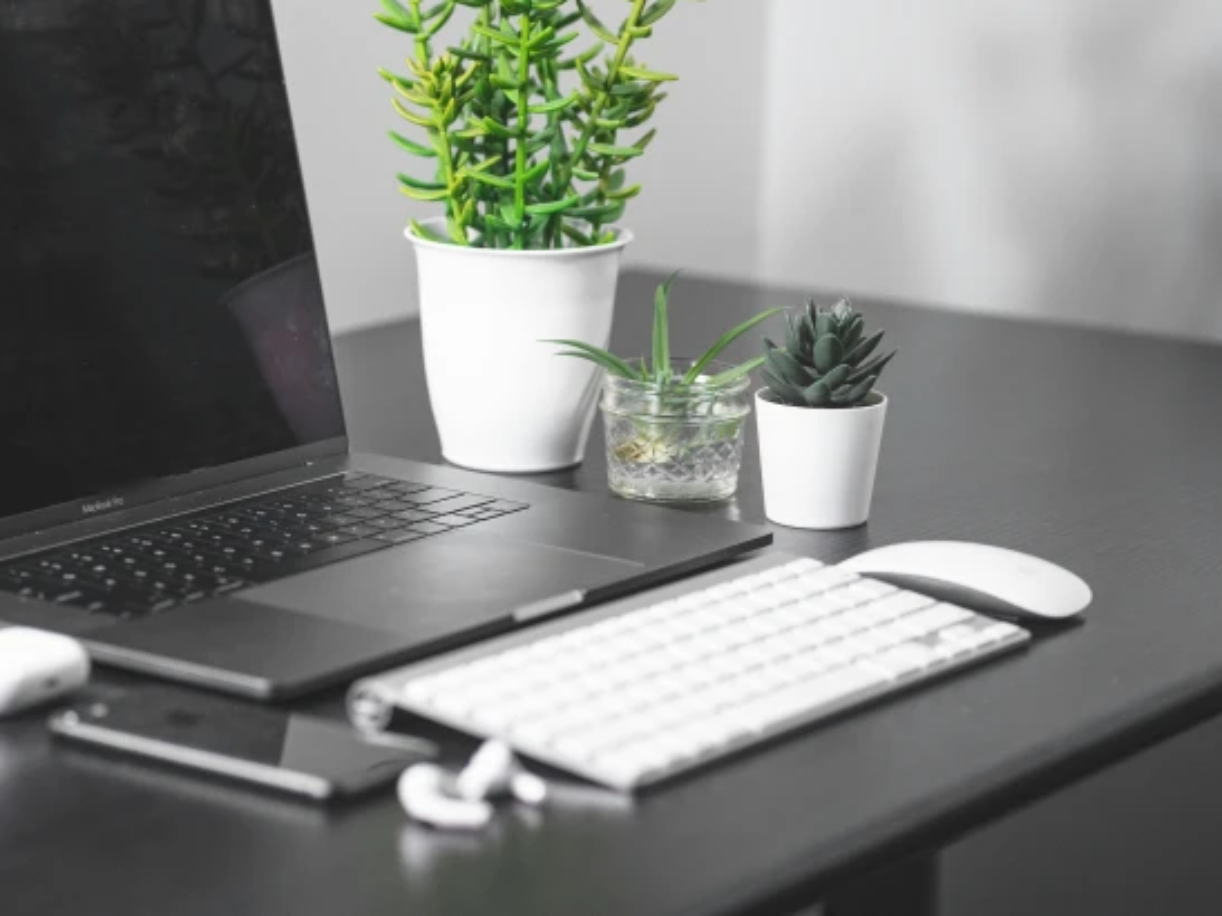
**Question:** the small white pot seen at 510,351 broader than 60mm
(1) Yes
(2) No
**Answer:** (1) Yes

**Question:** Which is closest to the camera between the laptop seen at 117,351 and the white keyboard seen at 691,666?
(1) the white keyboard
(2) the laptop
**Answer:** (1) the white keyboard

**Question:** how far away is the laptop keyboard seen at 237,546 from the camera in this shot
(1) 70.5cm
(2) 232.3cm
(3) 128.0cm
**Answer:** (3) 128.0cm

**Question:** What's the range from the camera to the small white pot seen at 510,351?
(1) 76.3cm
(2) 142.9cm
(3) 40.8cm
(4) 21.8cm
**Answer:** (2) 142.9cm

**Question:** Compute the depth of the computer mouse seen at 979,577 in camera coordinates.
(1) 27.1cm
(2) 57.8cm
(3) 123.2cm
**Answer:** (3) 123.2cm

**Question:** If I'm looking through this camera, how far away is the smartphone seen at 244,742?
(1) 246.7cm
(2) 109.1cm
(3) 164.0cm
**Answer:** (2) 109.1cm

